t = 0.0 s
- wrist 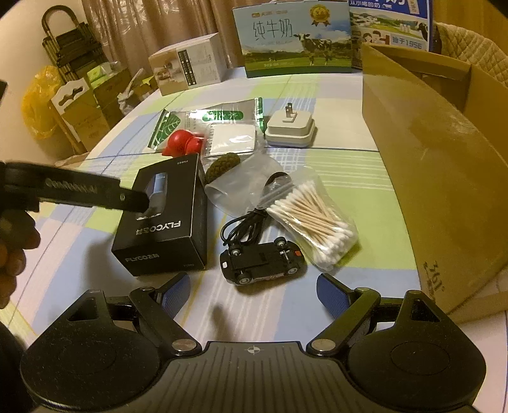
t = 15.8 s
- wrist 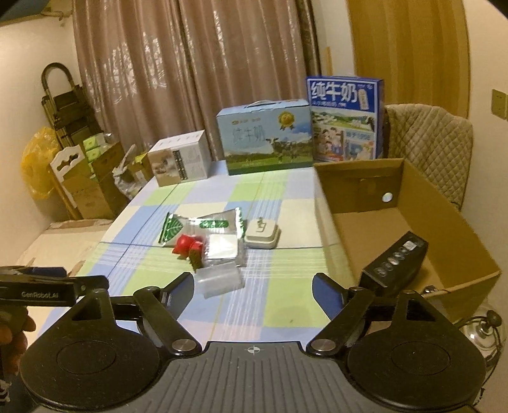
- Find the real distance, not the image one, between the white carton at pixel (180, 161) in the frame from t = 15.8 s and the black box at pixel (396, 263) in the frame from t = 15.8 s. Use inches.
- Around 25.9 inches
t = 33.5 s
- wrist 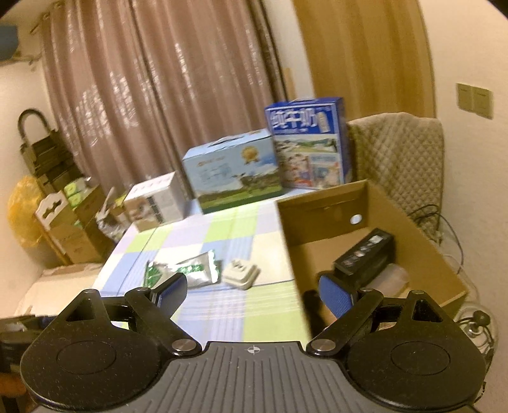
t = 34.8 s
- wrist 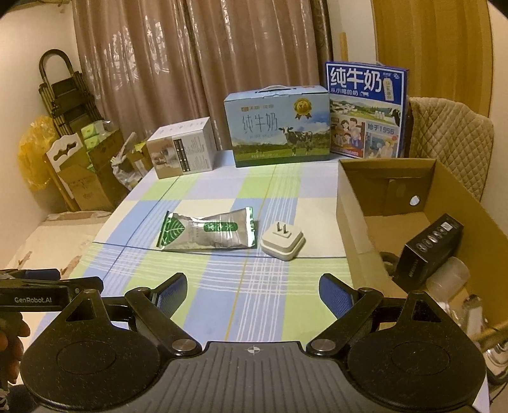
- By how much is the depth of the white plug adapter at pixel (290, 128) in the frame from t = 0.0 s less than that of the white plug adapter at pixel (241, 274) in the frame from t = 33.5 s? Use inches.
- 7.5 inches
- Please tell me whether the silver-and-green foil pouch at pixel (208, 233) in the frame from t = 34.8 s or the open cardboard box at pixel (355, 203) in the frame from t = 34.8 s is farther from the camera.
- The silver-and-green foil pouch
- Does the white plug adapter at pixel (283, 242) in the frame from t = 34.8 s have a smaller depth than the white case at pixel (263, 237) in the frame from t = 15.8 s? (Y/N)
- Y
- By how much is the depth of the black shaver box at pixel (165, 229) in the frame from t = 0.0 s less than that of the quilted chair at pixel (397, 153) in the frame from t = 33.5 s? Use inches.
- 20.1 inches
